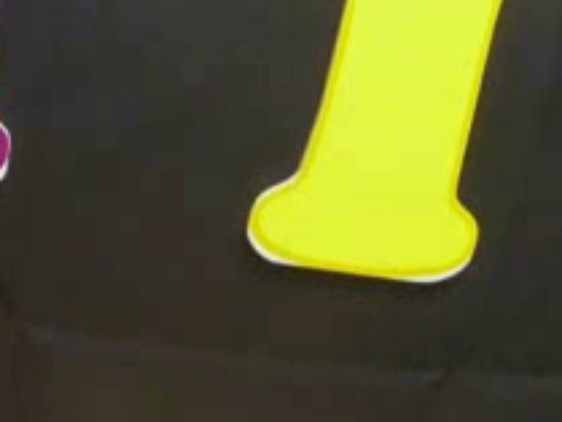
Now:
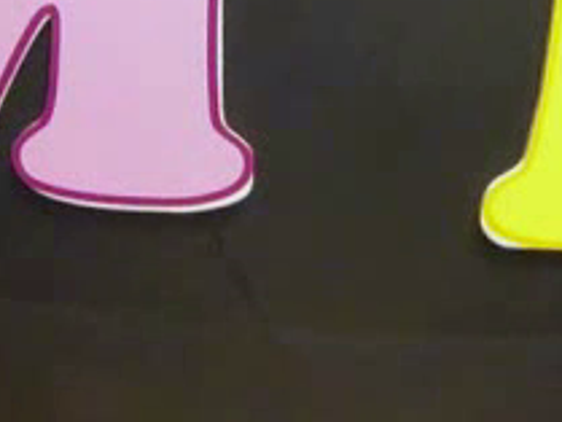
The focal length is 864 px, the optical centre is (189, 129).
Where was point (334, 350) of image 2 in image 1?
[85, 354]
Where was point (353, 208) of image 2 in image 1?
[115, 206]
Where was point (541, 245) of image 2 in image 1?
[315, 265]
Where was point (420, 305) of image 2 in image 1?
[184, 317]
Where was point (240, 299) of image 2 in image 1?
out of view
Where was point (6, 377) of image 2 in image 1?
out of view
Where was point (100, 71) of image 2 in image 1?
out of view
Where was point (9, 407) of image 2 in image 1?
out of view
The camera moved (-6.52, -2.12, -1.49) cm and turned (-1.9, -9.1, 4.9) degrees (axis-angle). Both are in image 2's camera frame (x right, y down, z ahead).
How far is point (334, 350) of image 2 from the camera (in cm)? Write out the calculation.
In image 1: (85, 354)
Lens distortion: too large to triangulate
Depth ≈ 55.8 cm
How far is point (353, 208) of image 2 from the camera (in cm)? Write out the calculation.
In image 1: (115, 206)
Lens distortion: too large to triangulate
Depth ≈ 53.2 cm
